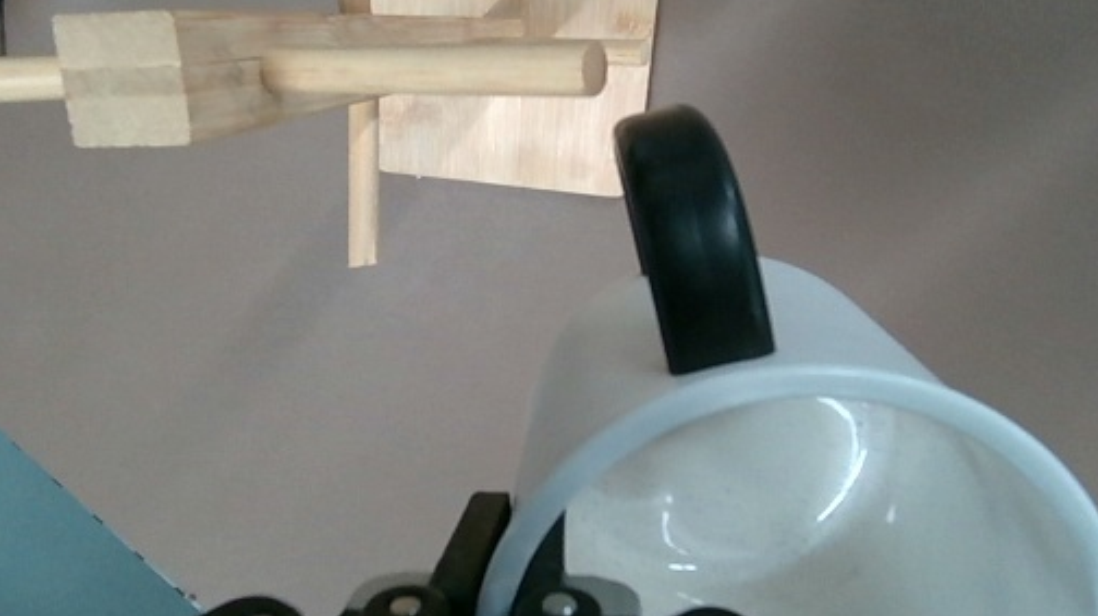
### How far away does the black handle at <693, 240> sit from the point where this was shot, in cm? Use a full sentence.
The camera sees the black handle at <693, 240> at a depth of 12 cm.

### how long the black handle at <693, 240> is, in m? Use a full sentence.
Physically, the black handle at <693, 240> is about 0.04 m in length.

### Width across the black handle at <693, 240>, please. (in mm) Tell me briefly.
The black handle at <693, 240> is roughly 16 mm across.

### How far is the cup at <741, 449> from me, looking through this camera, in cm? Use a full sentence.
From the lens, the cup at <741, 449> is about 20 cm away.

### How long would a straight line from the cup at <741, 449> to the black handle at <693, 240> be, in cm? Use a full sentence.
The actual distance between the cup at <741, 449> and the black handle at <693, 240> is close to 10 cm.

